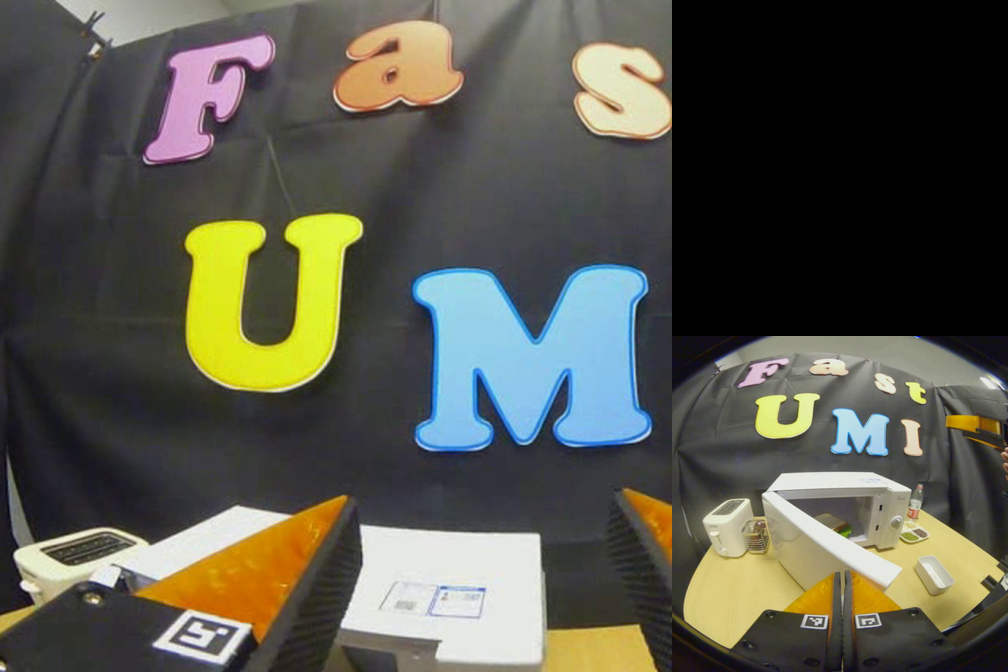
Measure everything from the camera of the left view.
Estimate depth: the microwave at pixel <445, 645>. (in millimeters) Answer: Close to 324 mm.
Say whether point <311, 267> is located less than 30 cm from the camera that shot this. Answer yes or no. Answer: no
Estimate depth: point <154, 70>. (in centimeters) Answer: About 89.1 cm.
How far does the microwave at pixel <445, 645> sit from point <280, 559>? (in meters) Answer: 0.305 m or so.
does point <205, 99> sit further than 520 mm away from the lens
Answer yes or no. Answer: yes
